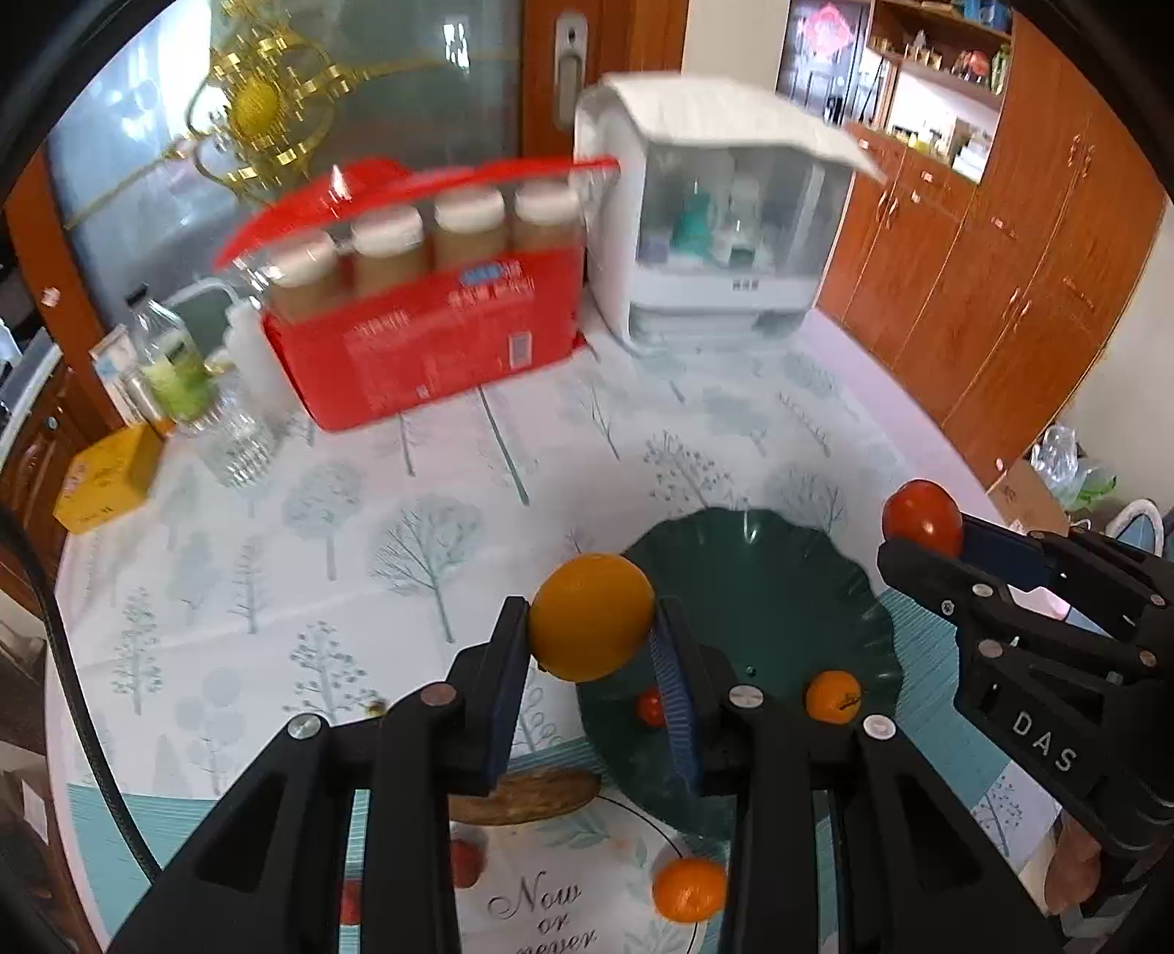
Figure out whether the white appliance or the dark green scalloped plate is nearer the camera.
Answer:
The dark green scalloped plate
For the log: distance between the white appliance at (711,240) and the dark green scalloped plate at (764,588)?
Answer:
Roughly 32.7 cm
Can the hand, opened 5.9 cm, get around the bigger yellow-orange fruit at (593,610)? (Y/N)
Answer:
Y
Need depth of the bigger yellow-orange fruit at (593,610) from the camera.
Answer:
Roughly 10.8 cm
